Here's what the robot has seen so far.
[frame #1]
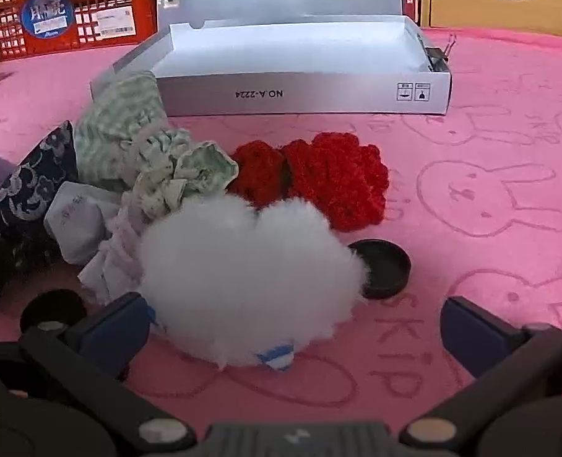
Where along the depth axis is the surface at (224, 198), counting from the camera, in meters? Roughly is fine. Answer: 0.20 meters
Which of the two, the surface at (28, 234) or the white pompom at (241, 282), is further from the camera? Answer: the surface at (28, 234)
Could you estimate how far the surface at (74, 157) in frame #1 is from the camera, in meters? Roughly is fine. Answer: 0.21 meters
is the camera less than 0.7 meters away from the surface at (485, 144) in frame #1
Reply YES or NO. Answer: YES
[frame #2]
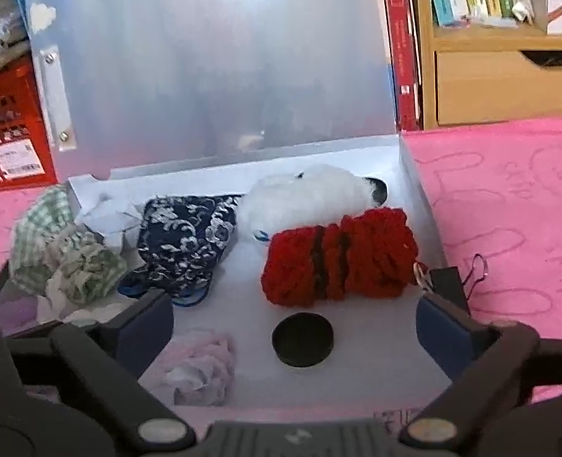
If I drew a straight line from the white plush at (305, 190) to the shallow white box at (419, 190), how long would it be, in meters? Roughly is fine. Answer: 0.07 meters
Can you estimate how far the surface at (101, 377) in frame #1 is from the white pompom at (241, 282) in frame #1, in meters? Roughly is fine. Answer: 0.09 meters
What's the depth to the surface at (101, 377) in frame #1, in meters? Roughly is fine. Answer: 0.07 meters
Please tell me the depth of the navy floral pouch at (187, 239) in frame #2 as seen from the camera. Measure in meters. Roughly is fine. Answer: 0.30 meters
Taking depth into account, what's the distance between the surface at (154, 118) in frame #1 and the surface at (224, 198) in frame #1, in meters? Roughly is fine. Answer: 0.07 meters
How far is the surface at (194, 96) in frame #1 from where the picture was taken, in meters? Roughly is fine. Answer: 0.36 meters
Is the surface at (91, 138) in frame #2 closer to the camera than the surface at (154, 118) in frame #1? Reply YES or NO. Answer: NO
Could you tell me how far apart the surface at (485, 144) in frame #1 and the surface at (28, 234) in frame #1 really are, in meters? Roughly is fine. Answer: 0.30 meters
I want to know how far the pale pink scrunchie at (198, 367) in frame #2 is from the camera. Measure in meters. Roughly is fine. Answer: 0.23 meters
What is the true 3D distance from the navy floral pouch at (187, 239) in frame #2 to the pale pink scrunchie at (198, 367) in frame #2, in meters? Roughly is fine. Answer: 0.09 meters
